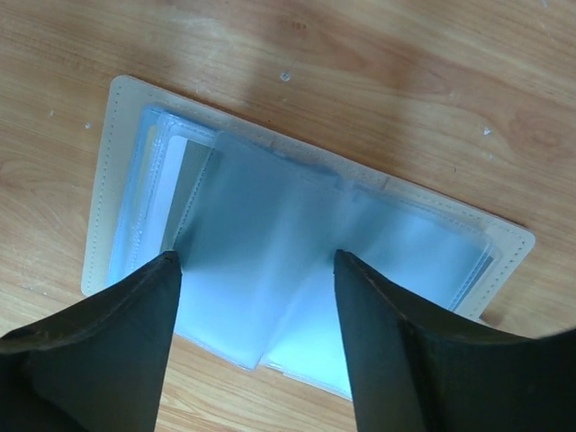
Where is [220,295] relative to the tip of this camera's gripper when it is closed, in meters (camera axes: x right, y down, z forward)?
(-0.010, 0.016, 0.012)

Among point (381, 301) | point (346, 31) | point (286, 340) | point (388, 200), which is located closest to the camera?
point (381, 301)

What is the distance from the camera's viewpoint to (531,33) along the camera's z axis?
0.12 m

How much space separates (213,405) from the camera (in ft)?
0.67

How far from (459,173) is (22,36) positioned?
16.0 centimetres

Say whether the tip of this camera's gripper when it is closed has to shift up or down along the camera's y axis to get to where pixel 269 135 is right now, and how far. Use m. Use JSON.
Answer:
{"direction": "up", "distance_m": 0.046}

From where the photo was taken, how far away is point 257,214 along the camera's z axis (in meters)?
0.14

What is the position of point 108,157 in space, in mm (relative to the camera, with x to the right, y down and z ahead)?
(-69, -23, 143)

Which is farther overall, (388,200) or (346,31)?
(388,200)

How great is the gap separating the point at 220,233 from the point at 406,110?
3.13 inches

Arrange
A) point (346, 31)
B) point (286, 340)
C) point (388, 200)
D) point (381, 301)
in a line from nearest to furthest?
point (381, 301) < point (346, 31) < point (388, 200) < point (286, 340)

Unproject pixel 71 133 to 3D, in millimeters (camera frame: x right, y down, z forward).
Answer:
(-83, -32, 141)

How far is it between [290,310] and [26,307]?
0.436 feet

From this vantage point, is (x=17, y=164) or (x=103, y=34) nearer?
(x=103, y=34)

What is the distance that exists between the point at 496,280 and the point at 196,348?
13.5 centimetres

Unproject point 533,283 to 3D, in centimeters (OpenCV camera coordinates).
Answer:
(9.5, 2.6, 15.7)

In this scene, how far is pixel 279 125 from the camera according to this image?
0.14 m

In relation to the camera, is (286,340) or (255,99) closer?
(255,99)

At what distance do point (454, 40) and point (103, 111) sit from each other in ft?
0.39

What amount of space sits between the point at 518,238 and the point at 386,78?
7.6 centimetres

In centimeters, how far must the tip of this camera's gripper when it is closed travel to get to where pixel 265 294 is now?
2.0

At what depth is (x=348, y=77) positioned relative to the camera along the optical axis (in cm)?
12.7

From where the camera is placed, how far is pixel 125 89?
0.13 meters

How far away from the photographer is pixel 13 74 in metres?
0.13

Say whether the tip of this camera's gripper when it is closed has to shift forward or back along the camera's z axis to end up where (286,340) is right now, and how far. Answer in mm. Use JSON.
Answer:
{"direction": "forward", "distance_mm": 23}

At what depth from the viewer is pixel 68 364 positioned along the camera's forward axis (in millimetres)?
61

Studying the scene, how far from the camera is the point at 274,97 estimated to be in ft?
0.43
